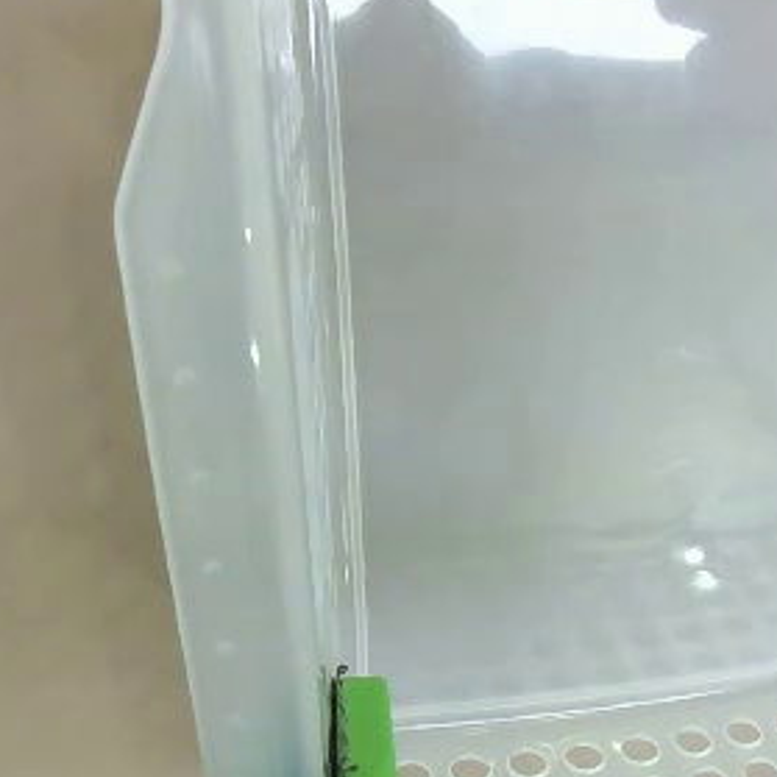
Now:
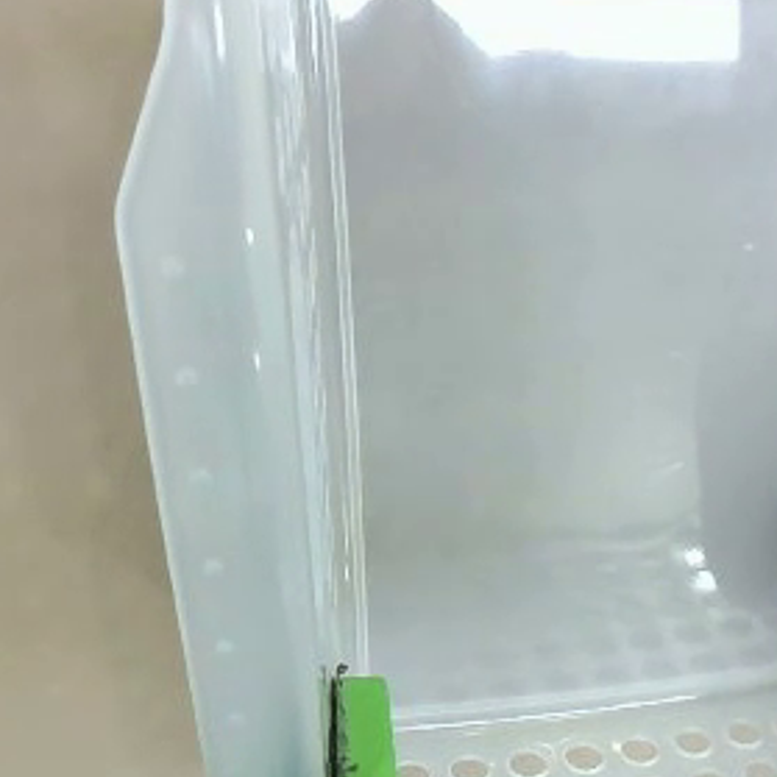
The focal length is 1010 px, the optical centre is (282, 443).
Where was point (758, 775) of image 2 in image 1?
[759, 774]
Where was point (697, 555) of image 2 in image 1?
[696, 554]
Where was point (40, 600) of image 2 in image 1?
[38, 597]
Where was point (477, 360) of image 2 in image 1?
[473, 357]
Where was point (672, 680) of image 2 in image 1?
[669, 677]
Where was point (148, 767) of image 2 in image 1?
[147, 764]
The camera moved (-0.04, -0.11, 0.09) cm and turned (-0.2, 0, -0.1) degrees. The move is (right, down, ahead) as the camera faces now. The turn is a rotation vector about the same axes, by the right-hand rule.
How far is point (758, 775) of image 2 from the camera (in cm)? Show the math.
Same point in image 1: (759, 774)
Lens distortion: too large to triangulate
Depth by eye ~ 18.6 cm
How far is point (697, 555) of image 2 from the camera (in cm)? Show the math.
Same point in image 1: (696, 554)
Lens distortion: too large to triangulate
Depth by eye ~ 18.9 cm
